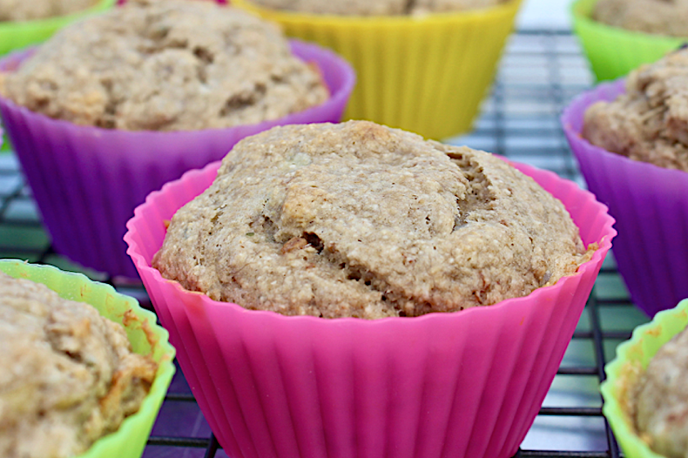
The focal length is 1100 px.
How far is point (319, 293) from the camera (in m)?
0.15
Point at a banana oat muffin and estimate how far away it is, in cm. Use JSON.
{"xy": [368, 225], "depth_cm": 15.8}
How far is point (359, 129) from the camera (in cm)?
17.6
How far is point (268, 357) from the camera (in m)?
0.15
